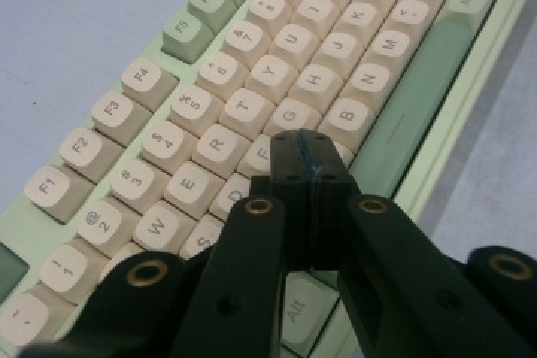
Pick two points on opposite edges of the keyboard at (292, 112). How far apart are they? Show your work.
Real span ≈ 21.9 cm
Edge pixels: (3, 212), (505, 39)
Span in the image = √((505 - 3)² + (212 - 39)²) = 531 px
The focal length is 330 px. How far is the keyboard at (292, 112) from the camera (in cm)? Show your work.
Distance from the camera = focal length × real span / span in the image = 330 × 21.9 / 531 = 13.6 cm
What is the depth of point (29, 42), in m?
0.22
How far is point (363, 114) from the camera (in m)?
0.12
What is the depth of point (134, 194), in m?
0.12
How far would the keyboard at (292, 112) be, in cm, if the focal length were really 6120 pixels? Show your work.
Distance from the camera = focal length × real span / span in the image = 6120 × 21.9 / 531 = 252.4 cm
